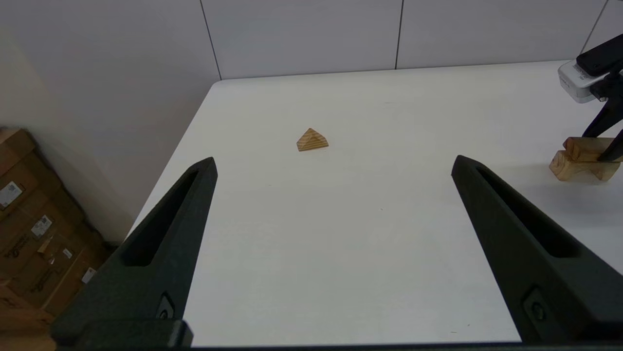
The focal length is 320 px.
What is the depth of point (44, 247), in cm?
96.9
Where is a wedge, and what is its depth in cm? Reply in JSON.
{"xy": [312, 140], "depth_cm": 49.3}
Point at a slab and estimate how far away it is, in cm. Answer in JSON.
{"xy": [586, 147], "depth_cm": 38.2}
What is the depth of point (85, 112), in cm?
78.2
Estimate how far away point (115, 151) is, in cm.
86.3
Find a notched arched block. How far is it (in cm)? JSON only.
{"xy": [565, 170], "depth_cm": 40.1}
